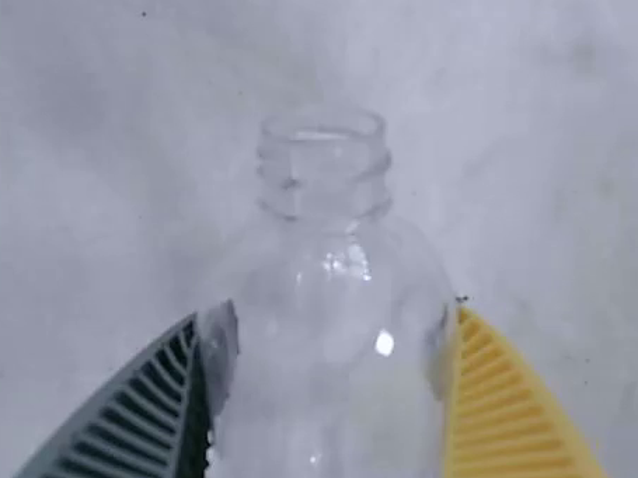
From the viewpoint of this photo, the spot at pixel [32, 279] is 15.8 cm away.
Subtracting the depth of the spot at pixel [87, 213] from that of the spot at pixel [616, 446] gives 2.6 cm.
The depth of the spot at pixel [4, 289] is 15.7 cm.
